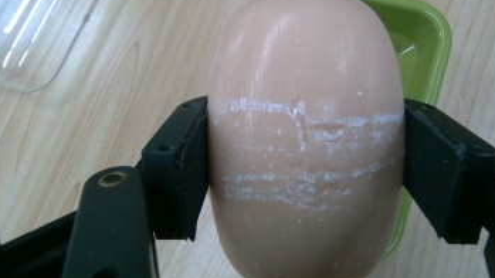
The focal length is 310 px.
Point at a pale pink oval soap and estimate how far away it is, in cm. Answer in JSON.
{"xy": [305, 136], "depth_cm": 7.4}
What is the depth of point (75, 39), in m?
0.22
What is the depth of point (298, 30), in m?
0.08
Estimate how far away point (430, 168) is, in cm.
7.7
